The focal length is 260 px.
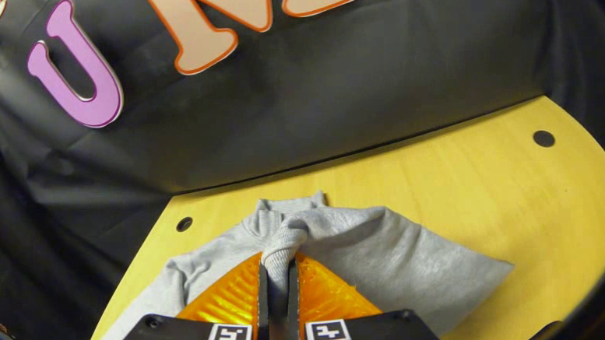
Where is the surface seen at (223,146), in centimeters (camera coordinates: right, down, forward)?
(-17.6, -5.8, 53.8)

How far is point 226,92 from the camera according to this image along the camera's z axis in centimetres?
44.2

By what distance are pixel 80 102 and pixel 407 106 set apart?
0.731 metres

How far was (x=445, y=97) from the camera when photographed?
439 millimetres

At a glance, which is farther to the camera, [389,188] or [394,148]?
[394,148]

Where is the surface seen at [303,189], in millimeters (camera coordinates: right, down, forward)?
(2, 50, 562)

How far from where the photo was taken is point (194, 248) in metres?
0.527

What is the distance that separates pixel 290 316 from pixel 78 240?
0.935m

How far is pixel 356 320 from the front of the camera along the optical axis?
0.226 feet

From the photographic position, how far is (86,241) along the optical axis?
1.941 ft

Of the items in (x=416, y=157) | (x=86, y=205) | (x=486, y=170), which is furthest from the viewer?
(x=86, y=205)

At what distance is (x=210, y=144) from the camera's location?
0.530m

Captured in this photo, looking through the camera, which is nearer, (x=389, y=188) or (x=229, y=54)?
(x=229, y=54)

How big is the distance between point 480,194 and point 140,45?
0.694m

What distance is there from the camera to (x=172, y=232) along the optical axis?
60.2cm

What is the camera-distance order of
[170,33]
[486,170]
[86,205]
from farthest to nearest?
[86,205] > [486,170] > [170,33]

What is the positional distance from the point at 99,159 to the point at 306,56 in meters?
0.611

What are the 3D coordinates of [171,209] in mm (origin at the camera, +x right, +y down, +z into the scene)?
(-402, 149, 695)

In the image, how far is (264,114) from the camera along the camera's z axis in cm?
48.2

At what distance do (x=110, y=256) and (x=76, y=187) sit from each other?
0.339m

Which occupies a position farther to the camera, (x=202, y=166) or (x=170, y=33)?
(x=202, y=166)

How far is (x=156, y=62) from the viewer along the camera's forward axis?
1.225ft

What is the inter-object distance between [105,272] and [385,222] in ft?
3.332
